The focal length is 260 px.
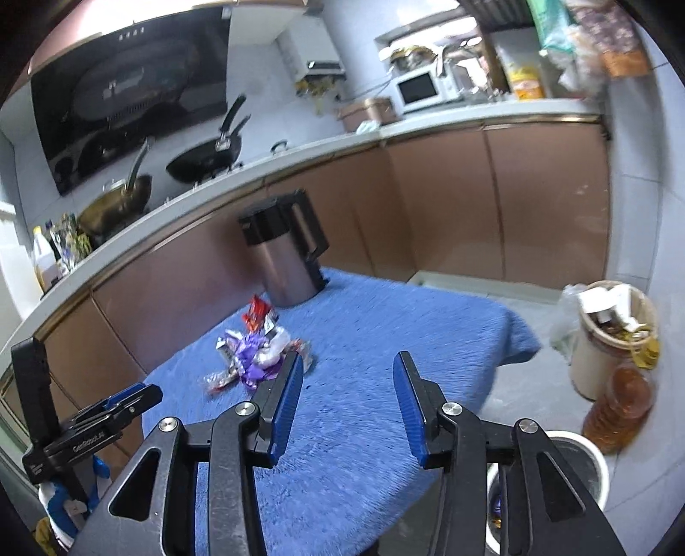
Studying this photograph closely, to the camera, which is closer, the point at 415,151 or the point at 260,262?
the point at 260,262

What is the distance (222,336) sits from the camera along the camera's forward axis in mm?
582

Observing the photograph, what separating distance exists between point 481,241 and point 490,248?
1.90 inches

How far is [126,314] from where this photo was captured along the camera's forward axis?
0.472m

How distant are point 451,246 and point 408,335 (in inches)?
32.68

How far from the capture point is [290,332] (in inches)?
19.90

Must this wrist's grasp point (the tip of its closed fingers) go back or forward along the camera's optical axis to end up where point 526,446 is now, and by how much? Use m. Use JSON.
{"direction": "back", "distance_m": 0.077}

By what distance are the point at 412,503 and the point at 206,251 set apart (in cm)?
67.7

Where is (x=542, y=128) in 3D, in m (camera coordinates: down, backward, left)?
(-0.519, -0.547, -0.622)

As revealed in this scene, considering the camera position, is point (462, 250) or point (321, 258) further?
point (462, 250)

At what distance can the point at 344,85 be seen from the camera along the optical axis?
141.3cm

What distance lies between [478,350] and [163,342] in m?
0.689

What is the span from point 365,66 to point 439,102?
0.584 metres

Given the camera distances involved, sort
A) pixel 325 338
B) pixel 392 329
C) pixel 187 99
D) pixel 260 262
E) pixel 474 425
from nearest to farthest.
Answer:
pixel 474 425 → pixel 392 329 → pixel 325 338 → pixel 260 262 → pixel 187 99

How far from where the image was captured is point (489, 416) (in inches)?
24.85

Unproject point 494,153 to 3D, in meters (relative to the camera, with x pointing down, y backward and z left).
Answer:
(-0.479, -0.727, -0.512)

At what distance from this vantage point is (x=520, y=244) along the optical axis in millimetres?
848

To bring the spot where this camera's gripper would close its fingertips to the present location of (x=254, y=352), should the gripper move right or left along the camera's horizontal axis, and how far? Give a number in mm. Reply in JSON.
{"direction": "left", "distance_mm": 151}

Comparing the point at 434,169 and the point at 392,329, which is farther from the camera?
the point at 434,169

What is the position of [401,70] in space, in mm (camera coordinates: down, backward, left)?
(-1315, -1140, -319)

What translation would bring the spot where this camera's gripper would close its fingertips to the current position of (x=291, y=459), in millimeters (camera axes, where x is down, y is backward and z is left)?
(162, -132, 67)

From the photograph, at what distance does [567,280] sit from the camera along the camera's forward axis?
76.3 cm

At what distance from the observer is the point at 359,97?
1.422 metres

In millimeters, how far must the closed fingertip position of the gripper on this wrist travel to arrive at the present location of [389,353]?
257

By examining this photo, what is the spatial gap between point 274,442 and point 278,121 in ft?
5.142

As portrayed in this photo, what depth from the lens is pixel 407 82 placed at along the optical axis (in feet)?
3.816

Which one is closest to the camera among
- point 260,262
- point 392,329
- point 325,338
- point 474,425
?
point 474,425
